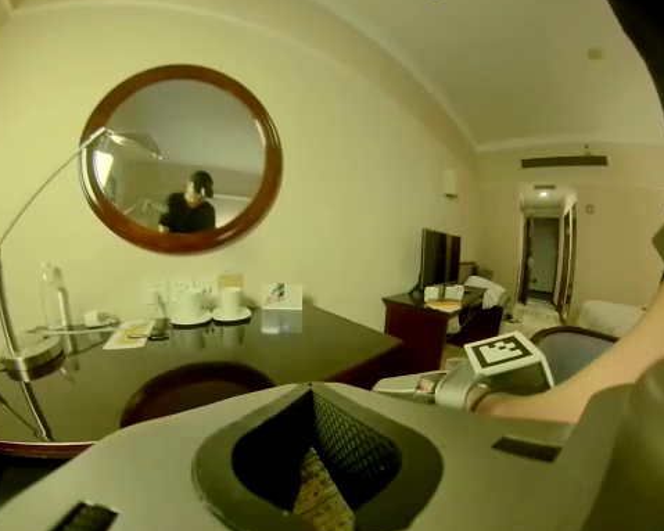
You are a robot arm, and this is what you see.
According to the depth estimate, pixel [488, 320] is two thousand millimetres from the camera.
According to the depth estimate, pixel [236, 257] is seven hundred ninety millimetres from the camera.
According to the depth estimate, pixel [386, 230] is one thousand three hundred eighty-three millimetres from the camera.
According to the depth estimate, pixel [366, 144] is one thousand two hundred thirty-eight millimetres from the camera.
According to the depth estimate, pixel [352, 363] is four hundred fifty-eight millimetres from the camera.
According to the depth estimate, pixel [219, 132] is seven hundred three millimetres from the camera.
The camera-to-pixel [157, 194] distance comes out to five hundred seventy-eight millimetres.
